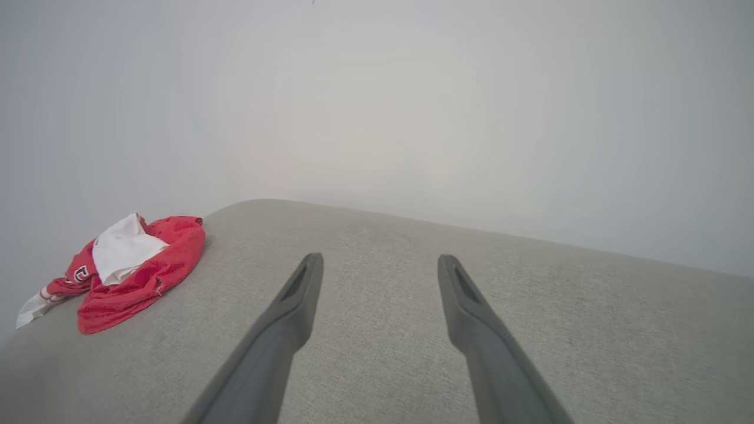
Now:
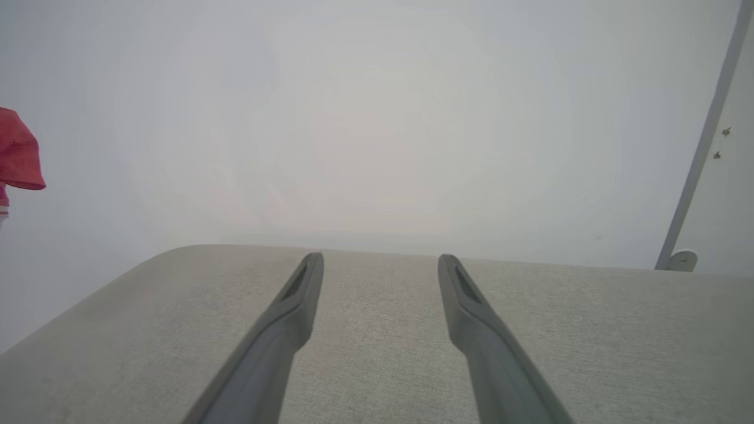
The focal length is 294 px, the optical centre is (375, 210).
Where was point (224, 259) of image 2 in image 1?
[299, 214]
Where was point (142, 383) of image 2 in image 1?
[233, 319]
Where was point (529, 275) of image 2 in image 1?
[637, 270]
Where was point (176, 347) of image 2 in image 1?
[262, 290]
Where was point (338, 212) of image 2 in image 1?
[410, 181]
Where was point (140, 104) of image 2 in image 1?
[226, 55]
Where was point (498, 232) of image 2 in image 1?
[588, 220]
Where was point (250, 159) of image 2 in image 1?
[327, 119]
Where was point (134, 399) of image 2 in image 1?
[226, 333]
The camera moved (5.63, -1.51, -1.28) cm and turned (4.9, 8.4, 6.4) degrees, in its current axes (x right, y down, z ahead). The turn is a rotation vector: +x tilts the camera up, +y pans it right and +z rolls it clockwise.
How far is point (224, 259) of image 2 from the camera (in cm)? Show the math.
In image 1: (299, 214)
Lens distortion: small
Without the rotation = (299, 214) rotated by (-4.9, -8.4, -6.4) degrees = (253, 252)
Shift in x = 253 - 224 = 29 px
Pixels from centre = 253 - 375 = -122 px
Depth = (focal length × move right - pixels from centre × move ahead) / shift = (294 × 5.63 - (-122) × (-1.28)) / 29 = (1655.22 - 156.16) / 29 = 1499.06 / 29 = 51.7 cm
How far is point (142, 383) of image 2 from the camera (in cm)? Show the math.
In image 1: (233, 319)
Lens distortion: too large to triangulate
Depth ≈ 29.0 cm
